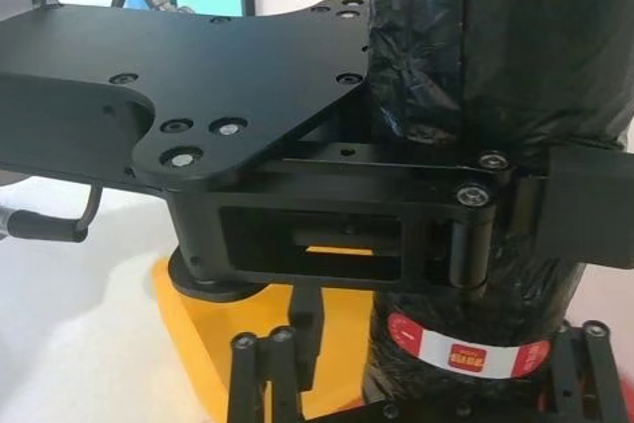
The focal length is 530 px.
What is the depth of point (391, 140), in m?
0.09
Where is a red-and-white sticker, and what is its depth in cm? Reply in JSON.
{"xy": [477, 359], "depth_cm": 11.6}
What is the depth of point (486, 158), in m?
0.09
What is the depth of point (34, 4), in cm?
13.7
